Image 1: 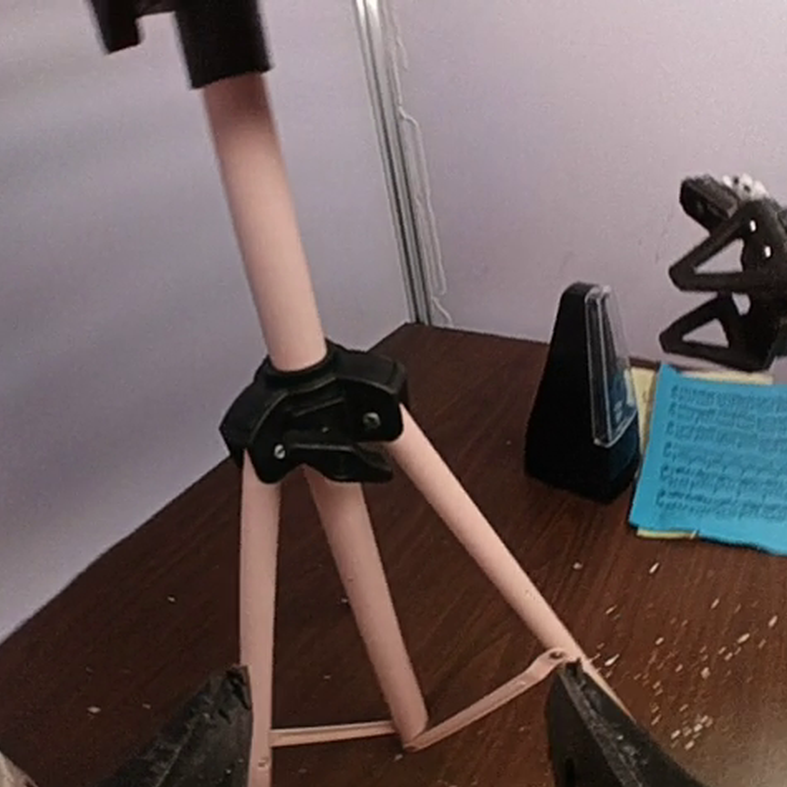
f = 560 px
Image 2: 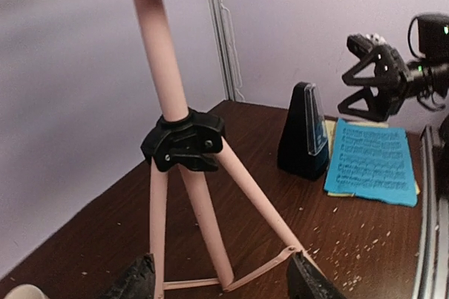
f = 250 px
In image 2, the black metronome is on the right.
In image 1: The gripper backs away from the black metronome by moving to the left.
